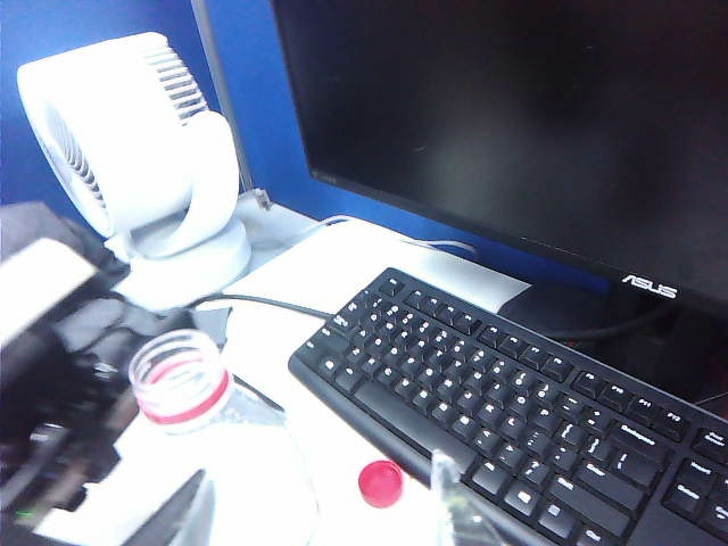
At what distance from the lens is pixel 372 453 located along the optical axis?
0.402 m

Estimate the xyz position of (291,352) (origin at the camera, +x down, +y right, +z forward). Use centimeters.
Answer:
(7.8, -7.6, 49.7)

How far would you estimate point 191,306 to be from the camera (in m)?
0.579

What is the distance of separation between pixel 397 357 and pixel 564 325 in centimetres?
15.6

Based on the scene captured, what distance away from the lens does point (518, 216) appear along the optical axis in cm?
35.1

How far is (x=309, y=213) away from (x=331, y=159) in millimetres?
358

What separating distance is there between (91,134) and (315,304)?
0.274m

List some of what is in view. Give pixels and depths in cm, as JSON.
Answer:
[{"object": "white fan", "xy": [137, 158], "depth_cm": 53.1}, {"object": "red cap", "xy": [381, 484], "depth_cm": 37.2}]

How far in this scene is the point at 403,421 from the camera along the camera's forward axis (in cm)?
39.6

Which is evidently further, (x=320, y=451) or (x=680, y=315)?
(x=320, y=451)

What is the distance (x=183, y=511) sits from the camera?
80 mm

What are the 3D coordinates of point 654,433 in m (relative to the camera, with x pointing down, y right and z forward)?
(0.109, 0.191, 0.350)

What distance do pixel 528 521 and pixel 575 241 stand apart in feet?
0.588

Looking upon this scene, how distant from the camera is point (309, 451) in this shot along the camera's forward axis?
0.406 meters

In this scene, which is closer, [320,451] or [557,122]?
[557,122]

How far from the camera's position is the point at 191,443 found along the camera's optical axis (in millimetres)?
184

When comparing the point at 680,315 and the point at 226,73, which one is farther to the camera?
the point at 226,73

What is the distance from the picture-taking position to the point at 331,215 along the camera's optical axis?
77.6 cm
